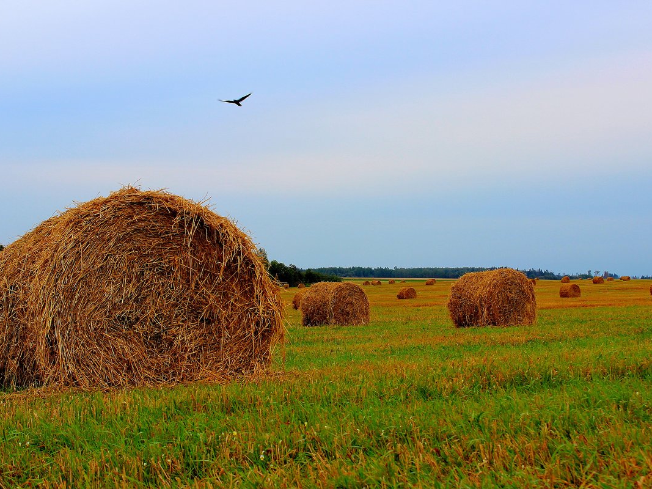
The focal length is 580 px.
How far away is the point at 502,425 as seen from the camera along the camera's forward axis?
4417mm

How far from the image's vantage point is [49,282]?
8.27 meters

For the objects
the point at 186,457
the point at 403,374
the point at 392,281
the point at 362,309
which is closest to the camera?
the point at 186,457

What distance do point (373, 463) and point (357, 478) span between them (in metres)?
0.22

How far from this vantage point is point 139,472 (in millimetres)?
4063

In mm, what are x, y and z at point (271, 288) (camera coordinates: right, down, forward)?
(-873, 696, 9303)

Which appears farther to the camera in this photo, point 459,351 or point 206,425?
point 459,351

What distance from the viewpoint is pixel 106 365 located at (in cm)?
833

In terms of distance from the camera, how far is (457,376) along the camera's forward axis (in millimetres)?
6755

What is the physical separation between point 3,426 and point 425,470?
3.96 meters

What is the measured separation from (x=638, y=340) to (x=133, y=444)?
33.8 feet

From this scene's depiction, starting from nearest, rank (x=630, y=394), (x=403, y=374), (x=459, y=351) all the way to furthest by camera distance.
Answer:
(x=630, y=394) → (x=403, y=374) → (x=459, y=351)

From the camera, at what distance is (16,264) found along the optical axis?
8.68 metres

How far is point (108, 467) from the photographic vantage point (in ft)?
13.6

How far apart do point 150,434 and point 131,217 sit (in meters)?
4.81

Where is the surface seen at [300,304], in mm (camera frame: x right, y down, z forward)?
(-992, 2367, 23210)

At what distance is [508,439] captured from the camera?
4046 millimetres

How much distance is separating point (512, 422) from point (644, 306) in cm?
2495

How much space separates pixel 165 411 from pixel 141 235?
3.92 meters

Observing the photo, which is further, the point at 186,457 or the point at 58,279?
the point at 58,279

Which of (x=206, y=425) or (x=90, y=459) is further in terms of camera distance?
(x=206, y=425)

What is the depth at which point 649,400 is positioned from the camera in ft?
16.5

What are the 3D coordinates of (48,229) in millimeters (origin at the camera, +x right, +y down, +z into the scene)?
(-4208, -226, 8904)
